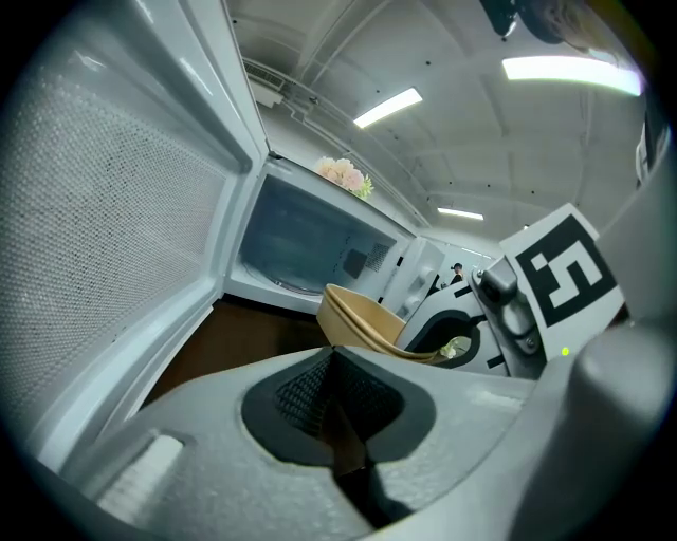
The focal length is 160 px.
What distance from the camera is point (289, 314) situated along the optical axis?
0.30 metres

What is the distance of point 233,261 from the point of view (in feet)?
0.74

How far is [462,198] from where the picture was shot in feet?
11.52

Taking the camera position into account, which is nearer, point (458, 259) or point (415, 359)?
point (415, 359)

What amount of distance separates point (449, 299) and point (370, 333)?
0.08 m

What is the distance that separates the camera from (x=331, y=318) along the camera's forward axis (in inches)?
7.69

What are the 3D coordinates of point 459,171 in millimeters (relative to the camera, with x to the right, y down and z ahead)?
(2916, -2320, 2896)

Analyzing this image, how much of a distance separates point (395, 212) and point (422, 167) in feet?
4.86

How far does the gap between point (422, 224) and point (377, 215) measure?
222.50 inches

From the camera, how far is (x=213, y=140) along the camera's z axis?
8.4 cm

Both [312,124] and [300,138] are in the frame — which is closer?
[312,124]

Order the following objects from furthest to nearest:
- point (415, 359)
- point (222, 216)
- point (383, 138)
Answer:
point (383, 138) → point (222, 216) → point (415, 359)

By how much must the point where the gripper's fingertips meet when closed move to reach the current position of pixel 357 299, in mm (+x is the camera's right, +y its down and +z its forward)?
(27, 1, 167)

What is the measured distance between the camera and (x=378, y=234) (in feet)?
1.08

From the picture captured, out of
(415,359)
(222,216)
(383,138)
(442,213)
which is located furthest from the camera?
(442,213)

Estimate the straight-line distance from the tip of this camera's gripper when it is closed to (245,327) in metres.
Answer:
0.18

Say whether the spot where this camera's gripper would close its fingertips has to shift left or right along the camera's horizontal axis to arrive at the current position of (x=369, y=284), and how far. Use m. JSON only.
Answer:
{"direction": "right", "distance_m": 0.068}

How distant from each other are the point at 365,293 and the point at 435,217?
18.866 feet

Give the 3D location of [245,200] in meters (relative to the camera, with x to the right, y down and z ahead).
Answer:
(-0.123, -0.093, 0.189)

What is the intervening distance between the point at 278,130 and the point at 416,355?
3833 millimetres

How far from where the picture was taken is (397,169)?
345.9 cm

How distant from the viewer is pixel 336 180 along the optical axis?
0.30 metres

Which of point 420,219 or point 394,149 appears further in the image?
point 420,219

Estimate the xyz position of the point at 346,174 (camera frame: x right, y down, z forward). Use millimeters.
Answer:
(19, -193, 300)

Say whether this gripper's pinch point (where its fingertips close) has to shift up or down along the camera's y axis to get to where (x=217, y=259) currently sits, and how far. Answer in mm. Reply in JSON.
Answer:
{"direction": "up", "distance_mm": 66}

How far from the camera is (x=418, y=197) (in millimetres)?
4084

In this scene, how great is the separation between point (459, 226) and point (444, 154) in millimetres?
2377
